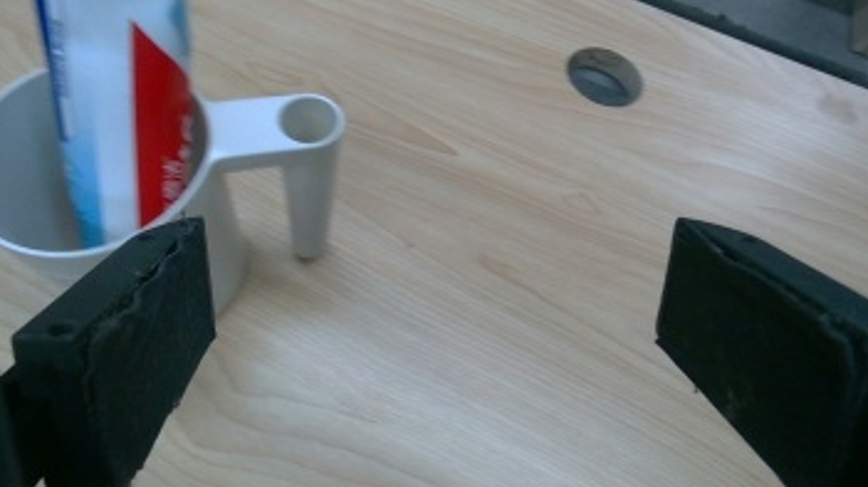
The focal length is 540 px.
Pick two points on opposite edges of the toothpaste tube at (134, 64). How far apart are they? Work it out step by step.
True size ≈ 3.9 cm
Edges: (49, 80), (188, 55)
Size in pixels = √((188 − 49)² + (80 − 55)²) = 141 px
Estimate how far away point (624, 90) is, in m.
0.333
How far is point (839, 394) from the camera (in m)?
0.061
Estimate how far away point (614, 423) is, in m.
0.235
